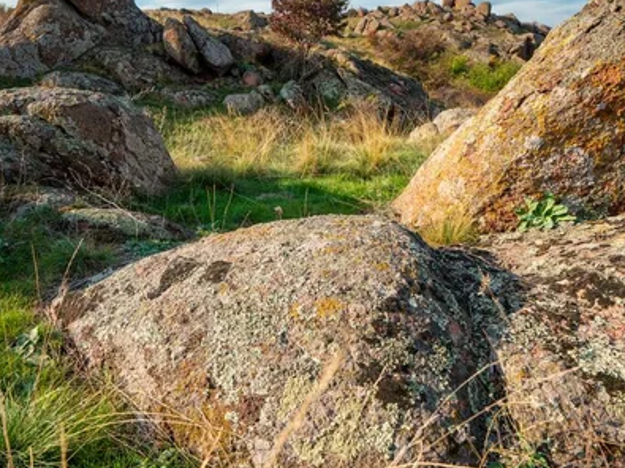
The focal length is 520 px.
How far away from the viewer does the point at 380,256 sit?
8.05 feet

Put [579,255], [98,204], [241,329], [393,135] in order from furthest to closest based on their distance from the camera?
[393,135] → [98,204] → [579,255] → [241,329]

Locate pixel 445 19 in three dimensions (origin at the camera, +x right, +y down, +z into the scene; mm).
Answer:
(10333, -16730, 39752)

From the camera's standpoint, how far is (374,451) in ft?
5.94

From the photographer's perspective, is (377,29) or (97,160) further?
(377,29)

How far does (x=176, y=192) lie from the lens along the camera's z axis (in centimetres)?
665

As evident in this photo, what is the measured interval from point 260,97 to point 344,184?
8836mm

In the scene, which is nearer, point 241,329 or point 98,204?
point 241,329

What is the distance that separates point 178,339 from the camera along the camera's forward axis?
2291 millimetres

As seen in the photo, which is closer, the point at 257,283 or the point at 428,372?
the point at 428,372

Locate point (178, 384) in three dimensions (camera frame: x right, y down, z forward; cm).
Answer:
(-56, 62, 215)

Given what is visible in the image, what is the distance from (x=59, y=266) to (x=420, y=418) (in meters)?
2.66

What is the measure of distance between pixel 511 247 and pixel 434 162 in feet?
4.45

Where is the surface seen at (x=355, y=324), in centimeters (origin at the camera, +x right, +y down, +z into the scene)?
(17, 37, 212)

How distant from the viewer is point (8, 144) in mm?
5382

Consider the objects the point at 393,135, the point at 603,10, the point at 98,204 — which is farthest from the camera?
the point at 393,135

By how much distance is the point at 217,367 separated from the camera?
6.98ft

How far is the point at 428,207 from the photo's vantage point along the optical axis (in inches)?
159

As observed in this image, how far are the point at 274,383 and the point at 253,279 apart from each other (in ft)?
1.92

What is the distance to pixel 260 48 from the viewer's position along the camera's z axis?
60.7 ft

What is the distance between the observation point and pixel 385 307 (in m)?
2.19

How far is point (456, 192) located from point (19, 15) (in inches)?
694

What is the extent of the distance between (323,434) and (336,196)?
495 centimetres
